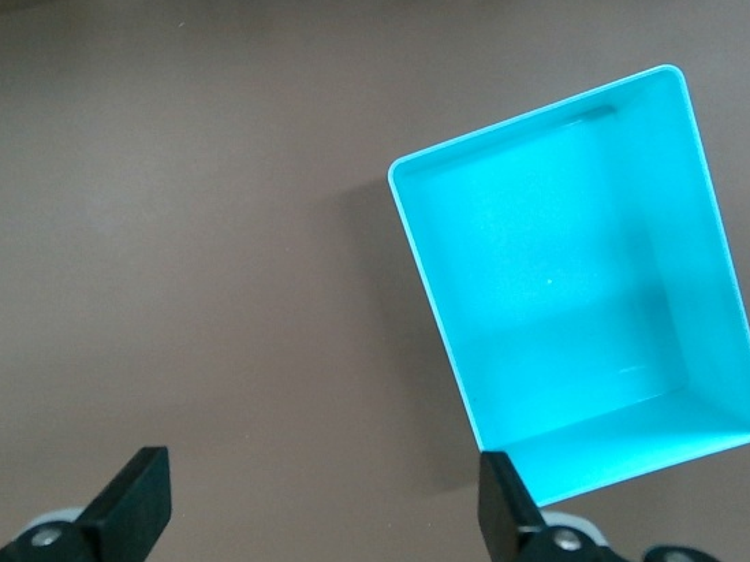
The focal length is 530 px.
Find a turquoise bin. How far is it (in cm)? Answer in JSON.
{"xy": [566, 233], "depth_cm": 52.1}
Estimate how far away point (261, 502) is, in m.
0.566
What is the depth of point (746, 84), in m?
0.499
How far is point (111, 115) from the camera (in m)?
0.520
